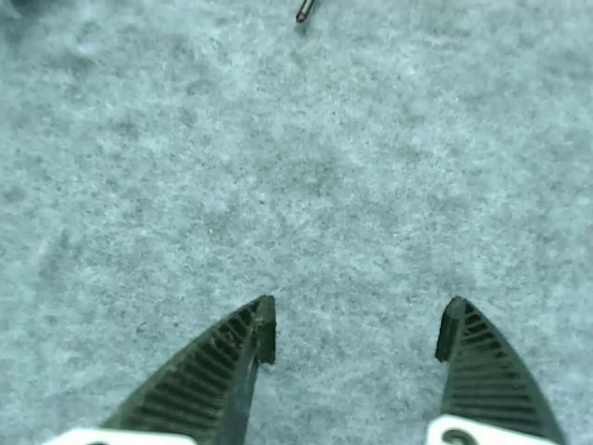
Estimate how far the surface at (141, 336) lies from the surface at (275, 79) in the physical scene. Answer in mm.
95 mm

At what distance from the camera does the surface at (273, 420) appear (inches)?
5.1 in

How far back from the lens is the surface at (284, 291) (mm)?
134 mm

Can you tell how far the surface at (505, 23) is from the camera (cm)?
14.7 cm

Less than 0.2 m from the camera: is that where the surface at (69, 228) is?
yes

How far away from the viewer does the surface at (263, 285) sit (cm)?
13.4 cm

